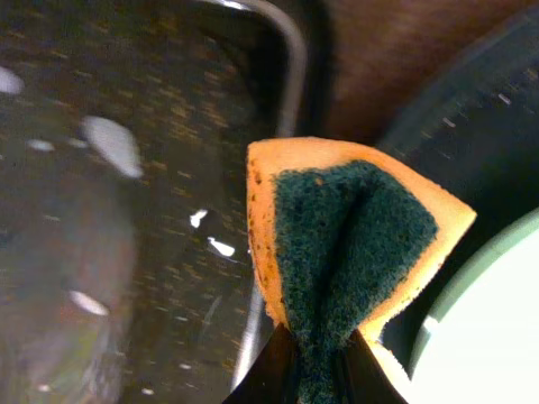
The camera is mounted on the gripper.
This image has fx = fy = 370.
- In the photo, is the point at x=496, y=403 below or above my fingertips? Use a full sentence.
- In the photo, the point at x=496, y=403 is below the fingertips.
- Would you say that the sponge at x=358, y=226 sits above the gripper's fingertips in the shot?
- Yes.
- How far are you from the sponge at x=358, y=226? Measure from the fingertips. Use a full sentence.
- The gap from the gripper tips to the sponge at x=358, y=226 is around 1.3 inches.
